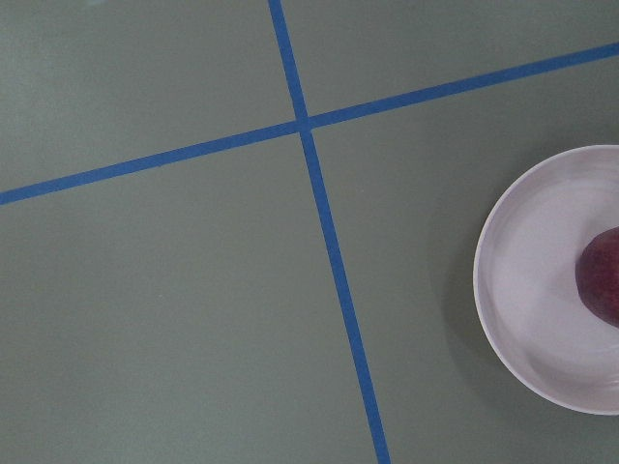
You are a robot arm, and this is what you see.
How far is the point at [576, 86] from where the picture was taken, in mm? Reply in plain English.
Maybe 361 millimetres.

Please report the distance between the lens and the point at [373, 51]. Report lengths in mm. Reply in plain English.
Maybe 367 millimetres.

Next, the distance between the point at [469, 162] and the point at [175, 333]. Report lengths in mm. Reply in plain English.
Best guess: 277 millimetres.

how far away is the point at [469, 162] from the camera in this shot
Report lengths in mm. Reply in plain English.
It's 363 millimetres away.

Distance of the point at [61, 382] from the lens, in mm? Reply in plain English.
Roughly 370 millimetres.

What's the depth to the point at [175, 333], in mm? Reply in plain English.
Maybe 367 millimetres.

Where along the depth axis is the point at [202, 72], counting from the camera, in mm? Reply in plain English.
About 371 millimetres.

For this image, determine the depth of the point at [529, 164]. Report lengths in mm. Reply in plain English.
Roughly 361 millimetres from the viewpoint.

